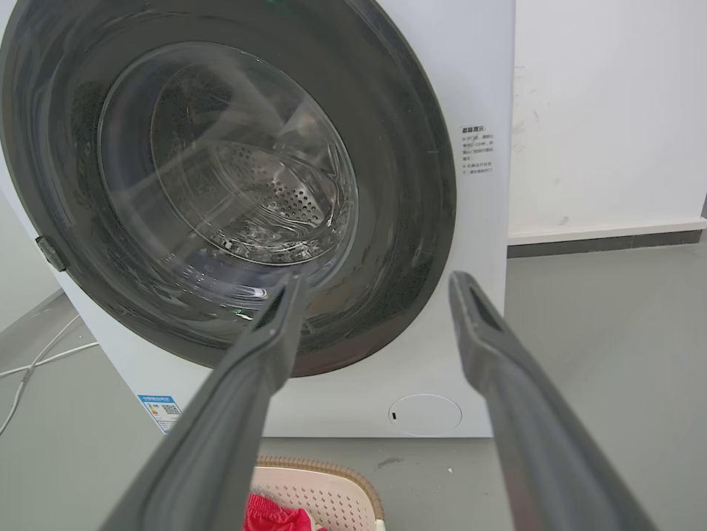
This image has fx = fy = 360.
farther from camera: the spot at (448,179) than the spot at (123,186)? No.
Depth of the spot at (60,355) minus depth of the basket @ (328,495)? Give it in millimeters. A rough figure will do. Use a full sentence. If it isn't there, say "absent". The spot at (60,355) is farther from the camera than the basket @ (328,495) by 614 mm.
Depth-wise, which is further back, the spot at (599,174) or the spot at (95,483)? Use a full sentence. Looking at the spot at (599,174) and the spot at (95,483), the one further back is the spot at (599,174).
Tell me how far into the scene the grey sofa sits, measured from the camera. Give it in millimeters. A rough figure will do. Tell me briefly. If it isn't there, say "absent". absent
